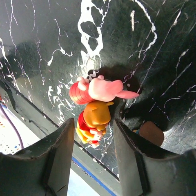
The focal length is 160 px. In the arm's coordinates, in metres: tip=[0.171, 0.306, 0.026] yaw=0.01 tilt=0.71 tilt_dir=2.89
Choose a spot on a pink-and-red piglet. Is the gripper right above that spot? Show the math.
Pink-and-red piglet: pixel (100, 90)
Going straight down, the gripper lands at: (93, 120)
Error right in the image ≈ 0.007 m
Error up in the image ≈ 0.039 m
Image right, in the arm's axes = (cos(yaw), sin(yaw)) = (cos(0.01), sin(0.01)) = (1.000, 0.010)
Image up, in the arm's axes = (-sin(yaw), cos(yaw)) = (-0.010, 1.000)
Move = error right · image right + error up · image up = 0.007 · (1.000, 0.010) + 0.039 · (-0.010, 1.000) = (0.007, 0.039) m
New position = tip + move = (0.171, 0.306) + (0.007, 0.039) = (0.178, 0.345) m
Distance to move = √(0.007² + 0.039²) = 0.040 m
Lined up (within 0.02 m)? 0.040 ≥ 0.02, so no
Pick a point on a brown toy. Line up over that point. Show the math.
Brown toy: pixel (151, 133)
Going straight down, the gripper lands at: (93, 120)
Error right in the image ≈ 0.051 m
Error up in the image ≈ 0.015 m (measured in the arm's xy plane; from this camera angle, the point appears below the landing spot)
Image right, in the arm's axes = (cos(yaw), sin(yaw)) = (cos(0.01), sin(0.01)) = (1.000, 0.010)
Image up, in the arm's axes = (-sin(yaw), cos(yaw)) = (-0.010, 1.000)
Move = error right · image right + error up · image up = 0.051 · (1.000, 0.010) + 0.015 · (-0.010, 1.000) = (0.051, 0.016) m
New position = tip + move = (0.171, 0.306) + (0.051, 0.016) = (0.222, 0.322) m
Distance to move = √(0.051² + 0.016²) = 0.053 m
Lined up before the move (within 0.02 m)? 0.053 ≥ 0.02, so no
